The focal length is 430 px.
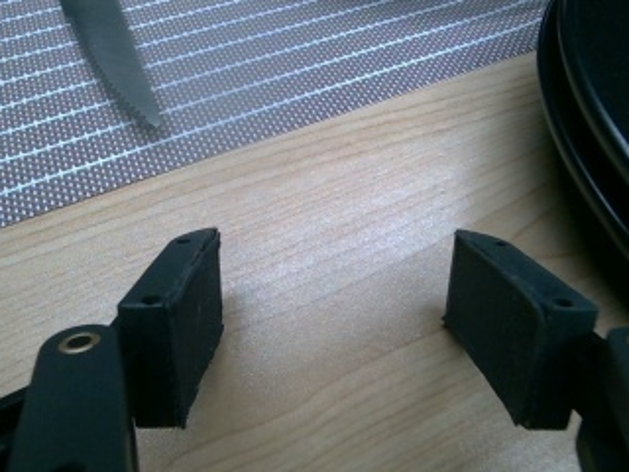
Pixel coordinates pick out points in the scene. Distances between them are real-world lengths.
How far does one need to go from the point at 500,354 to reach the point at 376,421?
3.4cm

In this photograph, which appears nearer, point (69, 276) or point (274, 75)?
point (69, 276)

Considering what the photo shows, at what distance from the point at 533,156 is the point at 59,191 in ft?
0.48

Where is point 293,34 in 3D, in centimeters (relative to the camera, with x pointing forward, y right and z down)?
(16.3, -0.8, -7.7)

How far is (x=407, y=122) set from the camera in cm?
14.2

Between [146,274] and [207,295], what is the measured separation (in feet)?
0.04

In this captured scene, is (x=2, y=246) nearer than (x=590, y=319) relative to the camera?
No

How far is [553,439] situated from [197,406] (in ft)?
0.26

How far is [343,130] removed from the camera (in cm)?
13.9

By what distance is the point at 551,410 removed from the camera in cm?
6.8

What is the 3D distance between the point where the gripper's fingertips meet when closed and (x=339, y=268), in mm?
2

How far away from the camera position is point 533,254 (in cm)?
12.0

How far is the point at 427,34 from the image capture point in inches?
6.55

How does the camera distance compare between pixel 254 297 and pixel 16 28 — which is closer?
pixel 254 297

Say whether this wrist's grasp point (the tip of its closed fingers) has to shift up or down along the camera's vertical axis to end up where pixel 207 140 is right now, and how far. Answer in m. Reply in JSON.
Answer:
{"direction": "up", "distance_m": 0.038}

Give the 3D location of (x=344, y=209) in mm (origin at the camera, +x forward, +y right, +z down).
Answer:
(124, 9, -8)

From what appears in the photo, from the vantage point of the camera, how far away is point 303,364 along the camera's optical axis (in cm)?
10.1

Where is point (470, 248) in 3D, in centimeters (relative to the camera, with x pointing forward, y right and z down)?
(8.6, 3.1, 0.3)

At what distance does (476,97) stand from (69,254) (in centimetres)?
13.8

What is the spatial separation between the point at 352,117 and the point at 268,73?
1.39 inches

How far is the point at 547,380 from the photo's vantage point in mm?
67

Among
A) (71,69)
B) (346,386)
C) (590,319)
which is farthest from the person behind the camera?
(71,69)

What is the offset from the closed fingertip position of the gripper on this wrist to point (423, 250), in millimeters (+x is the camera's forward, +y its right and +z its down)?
(4, 25, -4)

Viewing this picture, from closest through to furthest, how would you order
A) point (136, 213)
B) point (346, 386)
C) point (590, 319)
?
point (590, 319) < point (346, 386) < point (136, 213)

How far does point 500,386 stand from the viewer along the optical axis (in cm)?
7.5

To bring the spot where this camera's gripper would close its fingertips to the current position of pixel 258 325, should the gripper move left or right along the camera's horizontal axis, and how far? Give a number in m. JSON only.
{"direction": "left", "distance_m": 0.019}

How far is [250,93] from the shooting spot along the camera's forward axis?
0.478ft
